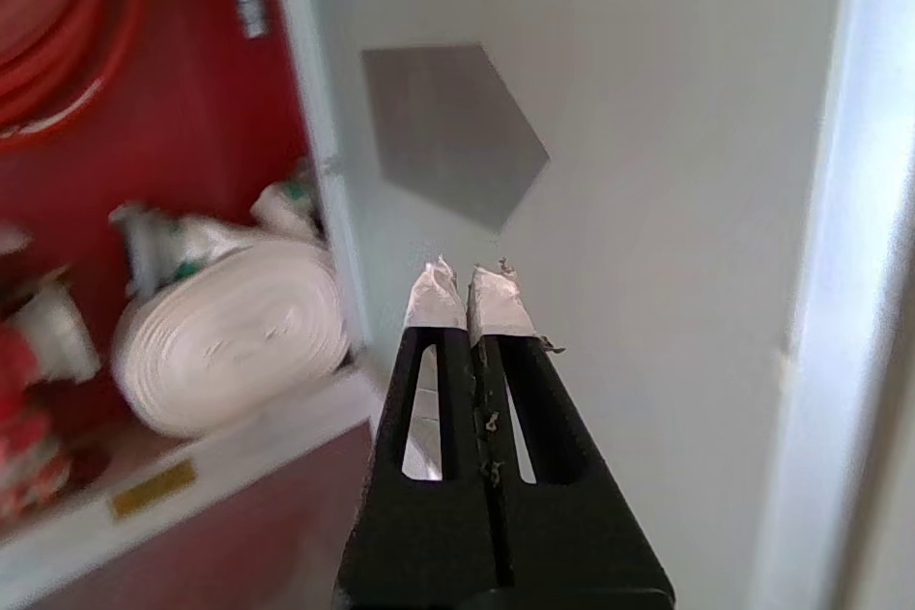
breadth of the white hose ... 171 mm
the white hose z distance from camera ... 715 mm
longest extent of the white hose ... 263 mm
